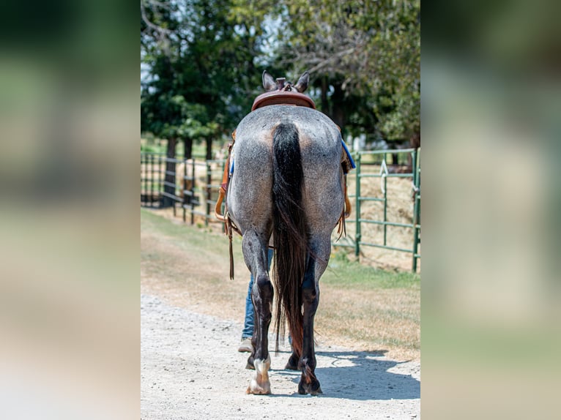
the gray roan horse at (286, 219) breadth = 56 cm
